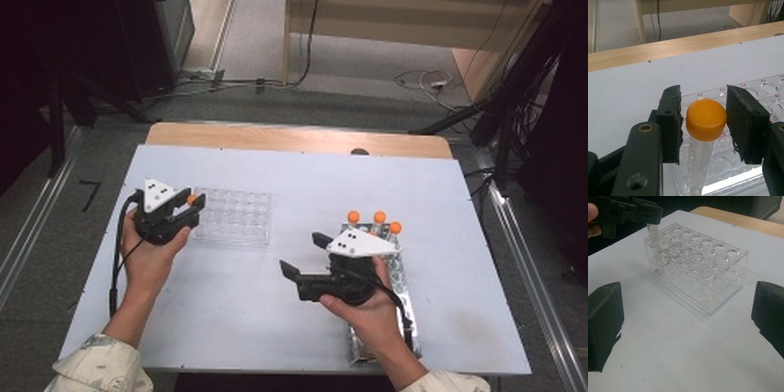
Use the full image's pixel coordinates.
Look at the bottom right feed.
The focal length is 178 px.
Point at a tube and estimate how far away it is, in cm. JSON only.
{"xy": [653, 234], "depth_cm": 28.4}
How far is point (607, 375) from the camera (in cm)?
22.6
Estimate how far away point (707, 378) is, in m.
0.208
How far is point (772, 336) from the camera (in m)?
0.087
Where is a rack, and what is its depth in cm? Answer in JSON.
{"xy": [698, 269], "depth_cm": 24.0}
